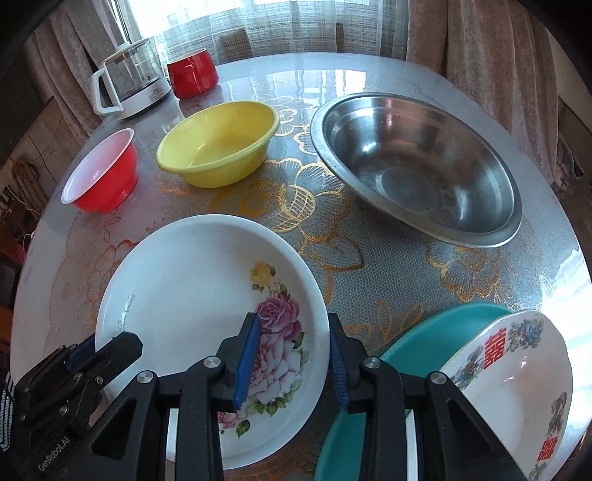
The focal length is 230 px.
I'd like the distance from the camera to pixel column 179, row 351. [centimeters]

13.1 cm

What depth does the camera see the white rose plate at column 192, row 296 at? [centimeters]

14.5 cm

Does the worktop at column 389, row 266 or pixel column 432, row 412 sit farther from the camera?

The worktop at column 389, row 266

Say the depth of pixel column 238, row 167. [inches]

6.7 in

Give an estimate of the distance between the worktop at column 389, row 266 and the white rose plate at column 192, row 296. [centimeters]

13.7 cm

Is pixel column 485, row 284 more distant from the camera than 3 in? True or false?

True

